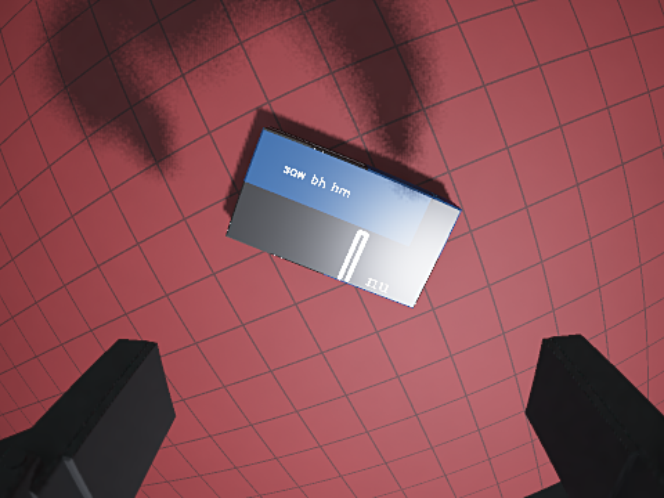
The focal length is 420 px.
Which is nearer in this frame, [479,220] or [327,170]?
[327,170]

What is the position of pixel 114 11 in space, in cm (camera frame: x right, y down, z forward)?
(-10.9, -11.8, 16.6)

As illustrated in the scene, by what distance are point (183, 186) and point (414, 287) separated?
0.389 feet

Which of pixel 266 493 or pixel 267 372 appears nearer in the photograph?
pixel 267 372

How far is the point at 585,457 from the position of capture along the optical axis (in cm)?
6.2

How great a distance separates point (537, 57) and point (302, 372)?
20.2 cm

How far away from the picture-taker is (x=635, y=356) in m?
0.21

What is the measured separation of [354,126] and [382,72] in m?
0.03

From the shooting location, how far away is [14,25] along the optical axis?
0.17 m

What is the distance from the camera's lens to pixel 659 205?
185 mm

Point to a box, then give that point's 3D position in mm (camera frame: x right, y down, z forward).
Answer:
[340,217], at (4, -13, 174)

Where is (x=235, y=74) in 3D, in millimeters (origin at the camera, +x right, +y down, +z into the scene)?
(-44, -79, 176)

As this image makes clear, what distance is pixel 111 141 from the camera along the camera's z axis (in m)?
0.19

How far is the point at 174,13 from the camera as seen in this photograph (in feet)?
0.55

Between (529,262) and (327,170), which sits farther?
(529,262)

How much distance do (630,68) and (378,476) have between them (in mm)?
285

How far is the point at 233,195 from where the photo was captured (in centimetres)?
19.3

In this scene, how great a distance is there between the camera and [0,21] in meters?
0.17
